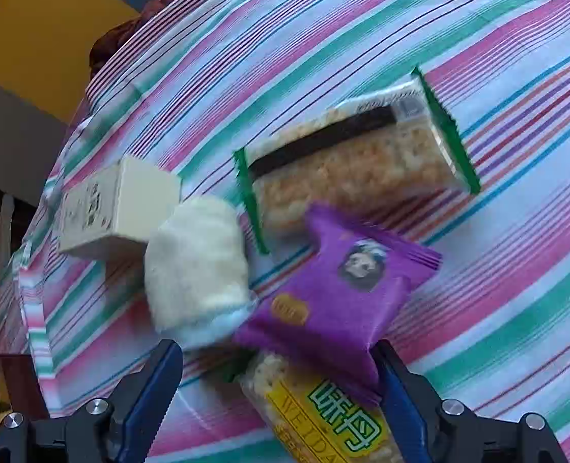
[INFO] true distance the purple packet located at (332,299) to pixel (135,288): 16.8 cm
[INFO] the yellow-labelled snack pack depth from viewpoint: 10.1 cm
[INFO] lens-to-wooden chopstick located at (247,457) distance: No wooden chopstick in view
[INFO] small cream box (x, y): (118,213)
